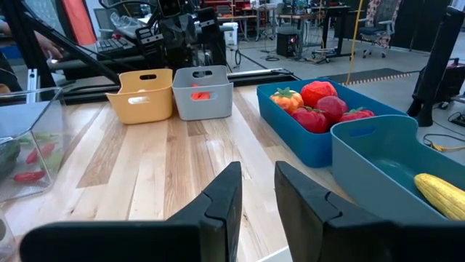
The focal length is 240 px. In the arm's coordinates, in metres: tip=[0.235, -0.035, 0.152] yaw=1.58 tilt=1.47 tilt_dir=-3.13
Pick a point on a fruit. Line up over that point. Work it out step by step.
Fruit: at (445, 196)
Spot straight below the gripper: below the image
Gap right in the image ~ 0.227 m
Gap up in the image ~ 0.121 m
Image right, in the arm's axes = (cos(yaw), sin(yaw)) = (cos(1.58), sin(1.58)) = (-0.009, 1.000)
Image up, in the arm's axes = (-sin(yaw), cos(yaw)) = (-1.000, -0.009)
Move = gap right * image right + gap up * image up = 0.227 * (-0.009, 1.000) + 0.121 * (-1.000, -0.009) = (-0.123, 0.226) m
Target = tip + move = (0.235, -0.035) + (-0.123, 0.226) = (0.112, 0.191) m
Distance to move = sqrt((-0.123)**2 + 0.226**2) = 0.257 m
Lined up to begin with (within 0.02 m)? 0.257 >= 0.02, so no
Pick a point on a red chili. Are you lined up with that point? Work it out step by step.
Red chili: at (27, 177)
Spot straight below the gripper: below the image
Gap right in the image ~ -0.317 m
Gap up in the image ~ 0.186 m
Image right, in the arm's axes = (cos(yaw), sin(yaw)) = (cos(1.58), sin(1.58)) = (-0.009, 1.000)
Image up, in the arm's axes = (-sin(yaw), cos(yaw)) = (-1.000, -0.009)
Move = gap right * image right + gap up * image up = -0.317 * (-0.009, 1.000) + 0.186 * (-1.000, -0.009) = (-0.183, -0.319) m
Target = tip + move = (0.235, -0.035) + (-0.183, -0.319) = (0.052, -0.354) m
Distance to move = sqrt((-0.183)**2 + (-0.319)**2) = 0.368 m
Lined up (within 0.02 m)? 0.368 >= 0.02, so no
